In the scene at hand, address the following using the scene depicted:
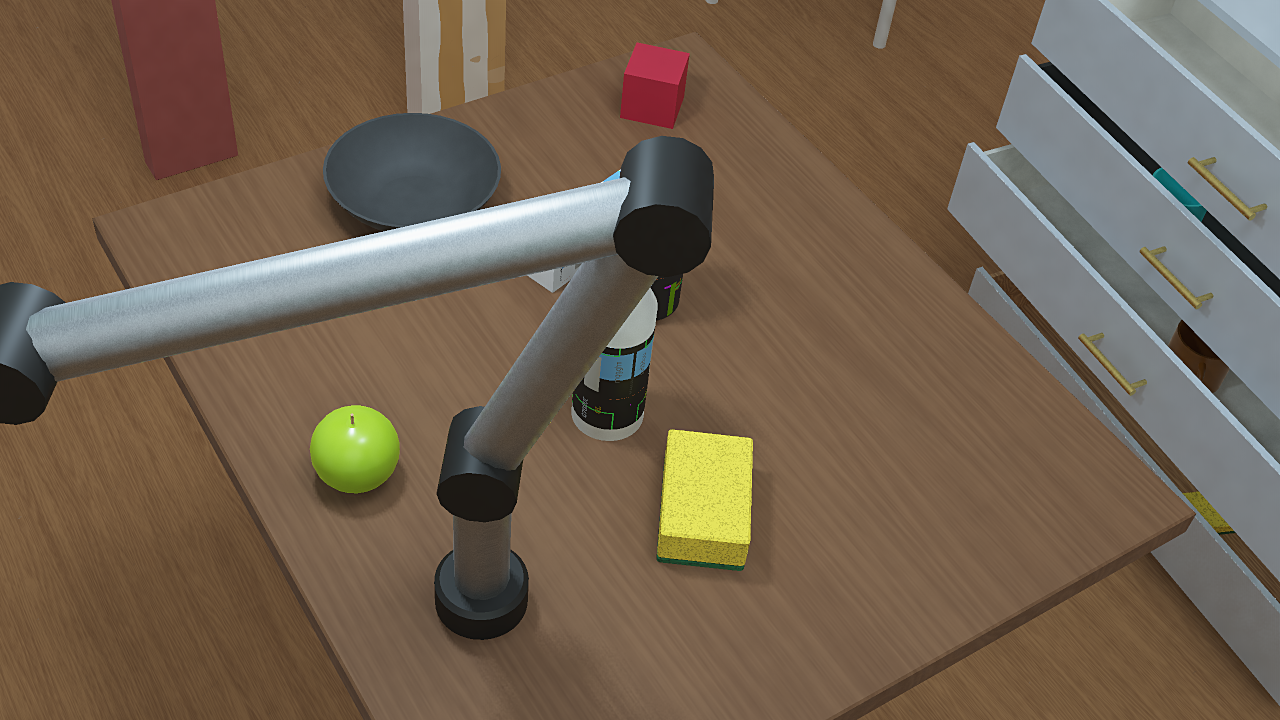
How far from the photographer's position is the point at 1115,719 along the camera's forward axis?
213.1 cm

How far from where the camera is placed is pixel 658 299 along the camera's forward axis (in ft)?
4.365

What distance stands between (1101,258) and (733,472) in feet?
4.327

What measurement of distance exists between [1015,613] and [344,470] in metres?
0.539

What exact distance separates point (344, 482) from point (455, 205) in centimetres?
36.9

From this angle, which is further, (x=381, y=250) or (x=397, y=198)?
(x=397, y=198)

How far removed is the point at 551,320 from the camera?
0.898 m

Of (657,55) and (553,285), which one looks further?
(657,55)

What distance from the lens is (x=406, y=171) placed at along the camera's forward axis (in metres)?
1.463

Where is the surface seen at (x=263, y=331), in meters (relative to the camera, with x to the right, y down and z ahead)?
(-0.208, -0.016, 0.822)

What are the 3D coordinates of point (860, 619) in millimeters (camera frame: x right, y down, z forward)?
(172, 202, 1158)

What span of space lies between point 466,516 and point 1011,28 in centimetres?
261.0

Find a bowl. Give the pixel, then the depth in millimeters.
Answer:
(410,170), 1464 millimeters

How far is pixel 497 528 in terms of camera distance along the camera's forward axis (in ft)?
3.414

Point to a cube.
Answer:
(654, 85)

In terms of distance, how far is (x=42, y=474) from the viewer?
2266mm

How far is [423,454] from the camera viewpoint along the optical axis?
1.232 metres

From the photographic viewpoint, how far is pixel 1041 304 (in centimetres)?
221.7

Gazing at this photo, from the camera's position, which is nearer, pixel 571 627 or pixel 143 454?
pixel 571 627
